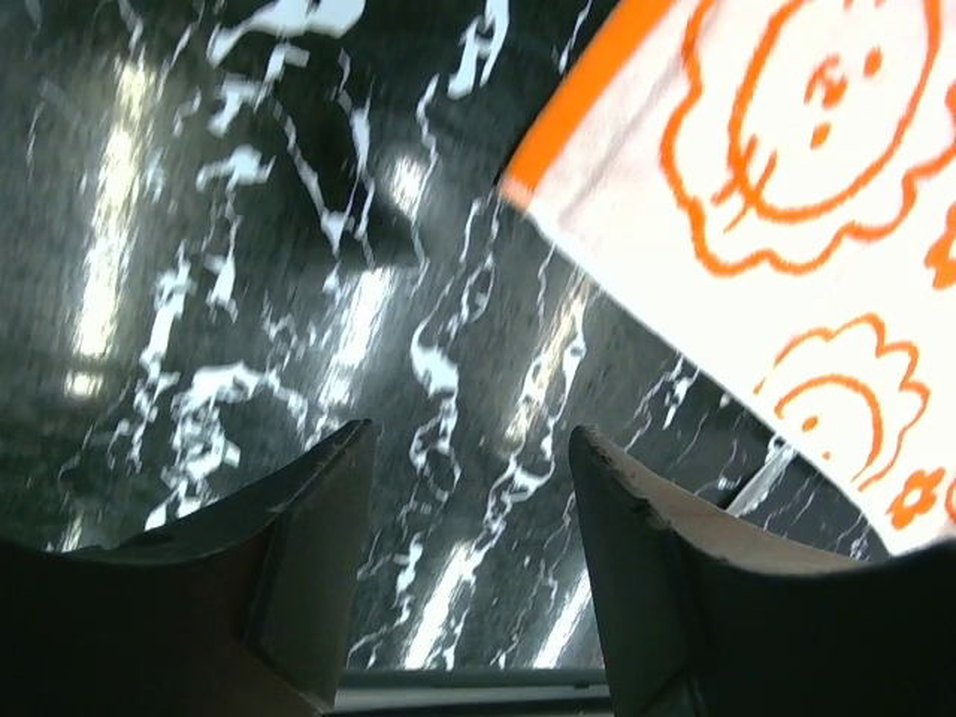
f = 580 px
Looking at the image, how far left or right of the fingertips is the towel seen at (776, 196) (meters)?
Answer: 0.13 m to the right
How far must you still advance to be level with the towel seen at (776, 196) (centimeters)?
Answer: 14 cm
